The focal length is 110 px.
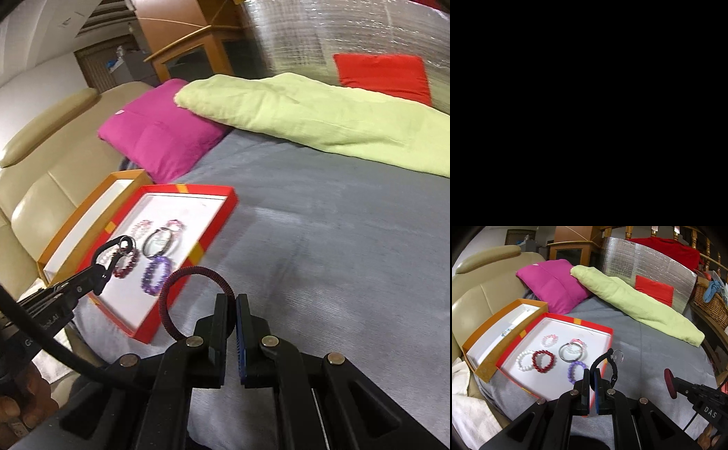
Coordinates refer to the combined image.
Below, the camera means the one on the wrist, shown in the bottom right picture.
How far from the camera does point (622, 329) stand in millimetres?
413

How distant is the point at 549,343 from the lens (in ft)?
0.99

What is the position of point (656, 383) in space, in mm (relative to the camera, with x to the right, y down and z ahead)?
(191, 112, 243)

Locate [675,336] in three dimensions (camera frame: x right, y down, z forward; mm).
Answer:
(479, -44, 446)

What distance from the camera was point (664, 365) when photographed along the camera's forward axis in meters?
0.29

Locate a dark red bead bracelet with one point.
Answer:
[543, 361]

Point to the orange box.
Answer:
[503,336]

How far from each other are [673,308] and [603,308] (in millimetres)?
885

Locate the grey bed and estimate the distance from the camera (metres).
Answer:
(650,357), 0.319 metres

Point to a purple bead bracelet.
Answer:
(575, 371)

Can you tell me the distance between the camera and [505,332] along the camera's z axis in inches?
12.02

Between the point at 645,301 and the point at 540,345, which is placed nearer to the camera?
the point at 540,345

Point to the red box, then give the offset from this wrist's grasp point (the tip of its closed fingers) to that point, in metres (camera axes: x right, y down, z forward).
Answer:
[608,332], offset (0.062, -0.075, 0.217)

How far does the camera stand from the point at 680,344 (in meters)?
0.41

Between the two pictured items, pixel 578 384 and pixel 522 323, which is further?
pixel 522 323

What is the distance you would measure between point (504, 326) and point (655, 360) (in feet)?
1.92

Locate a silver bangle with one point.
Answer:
(571, 352)

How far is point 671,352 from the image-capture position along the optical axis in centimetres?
35.2

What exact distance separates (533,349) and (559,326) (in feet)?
0.43

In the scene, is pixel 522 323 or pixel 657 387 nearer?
pixel 657 387

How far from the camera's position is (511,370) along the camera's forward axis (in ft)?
0.73

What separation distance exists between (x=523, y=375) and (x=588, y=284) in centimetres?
46.1

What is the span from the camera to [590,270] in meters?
0.44
